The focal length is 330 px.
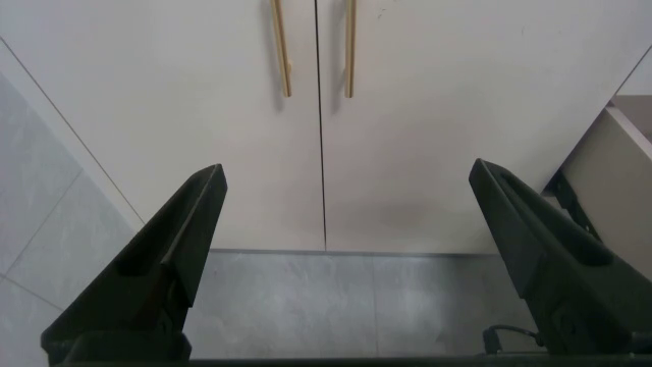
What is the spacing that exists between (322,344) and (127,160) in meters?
0.53

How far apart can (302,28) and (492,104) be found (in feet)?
0.90

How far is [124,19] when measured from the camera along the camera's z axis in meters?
0.37

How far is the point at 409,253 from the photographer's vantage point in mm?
765

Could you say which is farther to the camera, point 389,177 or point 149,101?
point 389,177

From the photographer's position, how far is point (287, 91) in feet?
1.33

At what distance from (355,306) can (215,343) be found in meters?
0.32

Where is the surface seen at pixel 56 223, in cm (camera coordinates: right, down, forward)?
(-42.8, 6.1, 53.6)

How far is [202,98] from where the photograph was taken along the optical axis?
0.45 m

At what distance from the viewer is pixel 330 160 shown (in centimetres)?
53.8

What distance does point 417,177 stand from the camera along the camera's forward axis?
57.1 centimetres

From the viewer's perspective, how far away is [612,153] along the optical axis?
1.569ft

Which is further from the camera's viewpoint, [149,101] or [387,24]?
[149,101]

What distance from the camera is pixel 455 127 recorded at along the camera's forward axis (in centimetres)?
48.8

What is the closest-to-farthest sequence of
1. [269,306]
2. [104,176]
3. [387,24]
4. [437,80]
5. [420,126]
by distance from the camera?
[387,24]
[437,80]
[420,126]
[104,176]
[269,306]

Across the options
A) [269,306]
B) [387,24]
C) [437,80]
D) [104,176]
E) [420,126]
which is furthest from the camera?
[269,306]

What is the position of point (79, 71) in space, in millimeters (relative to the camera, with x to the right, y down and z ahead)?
(-303, -141, 416)

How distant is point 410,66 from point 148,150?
0.40 metres

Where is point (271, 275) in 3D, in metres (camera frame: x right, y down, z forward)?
(-0.128, 0.221, 0.824)

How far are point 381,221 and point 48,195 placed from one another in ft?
1.86

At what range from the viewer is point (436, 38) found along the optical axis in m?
0.38

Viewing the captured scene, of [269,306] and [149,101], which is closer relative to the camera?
[149,101]

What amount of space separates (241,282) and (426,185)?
1.632 ft
